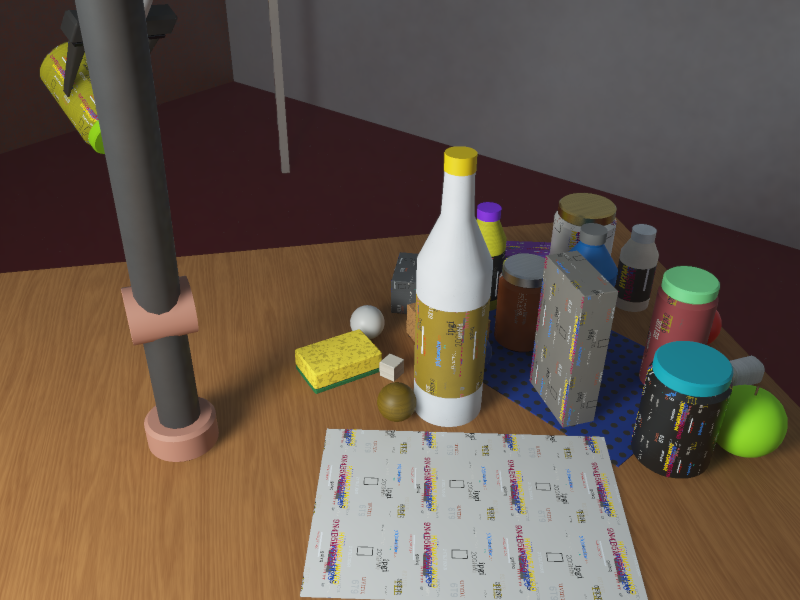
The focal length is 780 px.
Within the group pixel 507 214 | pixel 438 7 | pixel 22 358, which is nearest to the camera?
pixel 22 358

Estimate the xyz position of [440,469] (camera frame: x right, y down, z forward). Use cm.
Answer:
(4.1, 17.2, 79.5)

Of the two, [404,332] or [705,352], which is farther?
[404,332]

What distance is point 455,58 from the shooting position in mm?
3657

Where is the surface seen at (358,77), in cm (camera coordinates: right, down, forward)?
(-21.6, -115.9, 408.3)

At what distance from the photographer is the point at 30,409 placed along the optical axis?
0.868 m

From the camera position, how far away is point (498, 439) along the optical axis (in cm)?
83.3

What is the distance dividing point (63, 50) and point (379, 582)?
0.814 m

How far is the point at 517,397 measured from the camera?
0.891 metres

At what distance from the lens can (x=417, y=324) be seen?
2.655ft

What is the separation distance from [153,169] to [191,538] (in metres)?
0.342

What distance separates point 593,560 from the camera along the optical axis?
27.67 inches

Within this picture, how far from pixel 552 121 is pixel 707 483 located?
113.67 inches

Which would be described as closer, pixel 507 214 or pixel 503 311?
pixel 503 311

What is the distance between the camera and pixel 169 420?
788mm

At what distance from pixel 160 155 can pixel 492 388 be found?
0.473 meters

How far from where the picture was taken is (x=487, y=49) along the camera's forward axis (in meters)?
3.529
